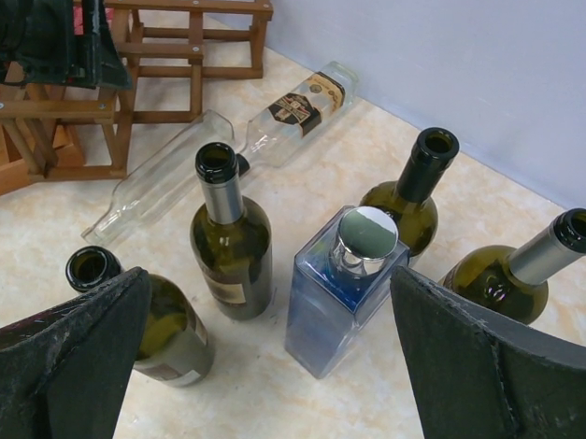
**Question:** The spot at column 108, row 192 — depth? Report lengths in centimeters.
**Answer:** 59.0

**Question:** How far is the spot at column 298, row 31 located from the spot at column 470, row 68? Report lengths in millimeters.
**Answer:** 298

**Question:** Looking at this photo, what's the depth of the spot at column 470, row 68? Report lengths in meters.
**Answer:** 0.567

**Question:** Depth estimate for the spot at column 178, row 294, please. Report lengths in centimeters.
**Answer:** 32.6

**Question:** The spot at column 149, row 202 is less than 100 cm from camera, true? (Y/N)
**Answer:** Y

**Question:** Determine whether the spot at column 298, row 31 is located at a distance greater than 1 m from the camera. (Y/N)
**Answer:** N

